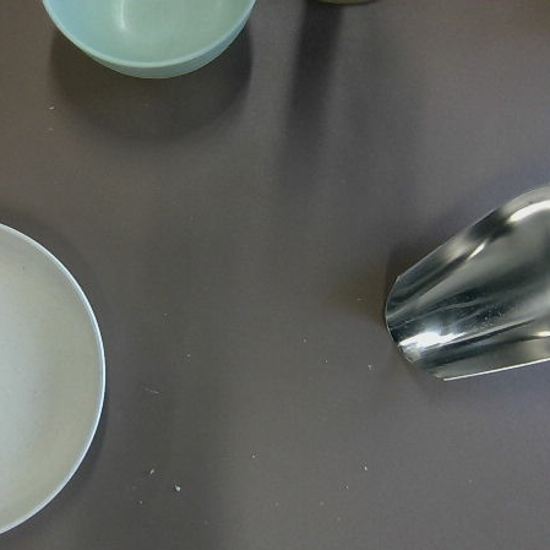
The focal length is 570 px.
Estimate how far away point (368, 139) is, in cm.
37.1
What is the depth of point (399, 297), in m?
0.35
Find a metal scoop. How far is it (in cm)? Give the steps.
Location: (519, 290)
Edge pixels: (493, 212), (526, 364)
Size in pixels = √((526 - 493)² + (364 - 212)²) = 156 px
Real size ≈ 9.5 cm
Distance = focal length × real size / size in pixels = 570 × 9.5 / 156 = 34.7 cm
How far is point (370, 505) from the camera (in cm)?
35.0
